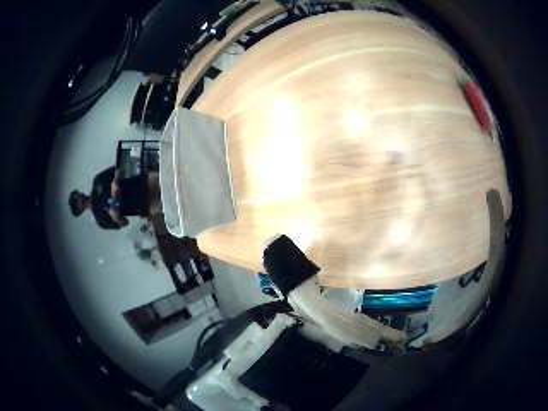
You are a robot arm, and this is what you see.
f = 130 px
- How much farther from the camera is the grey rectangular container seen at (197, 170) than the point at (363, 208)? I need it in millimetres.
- 90 mm.
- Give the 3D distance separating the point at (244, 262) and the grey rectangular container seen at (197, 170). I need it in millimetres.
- 305 mm.
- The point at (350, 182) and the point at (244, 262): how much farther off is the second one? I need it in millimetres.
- 189 mm.
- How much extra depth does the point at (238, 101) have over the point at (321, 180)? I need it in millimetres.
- 88 mm.
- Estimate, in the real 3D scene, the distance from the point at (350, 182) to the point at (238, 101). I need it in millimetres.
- 370 mm.
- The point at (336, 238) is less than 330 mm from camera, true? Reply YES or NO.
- YES.
